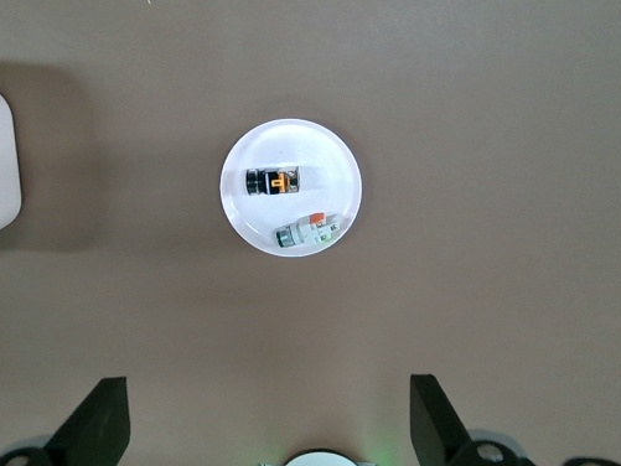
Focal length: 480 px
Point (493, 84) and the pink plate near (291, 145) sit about 0.265 m from each other.
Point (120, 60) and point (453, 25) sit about 0.418 m from each other.
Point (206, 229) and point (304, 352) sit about 0.234 m from each other.
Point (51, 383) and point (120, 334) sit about 0.152 m from each other.
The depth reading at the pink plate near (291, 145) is 0.620 m.
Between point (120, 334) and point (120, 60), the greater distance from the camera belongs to point (120, 334).
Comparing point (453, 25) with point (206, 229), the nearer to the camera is point (453, 25).
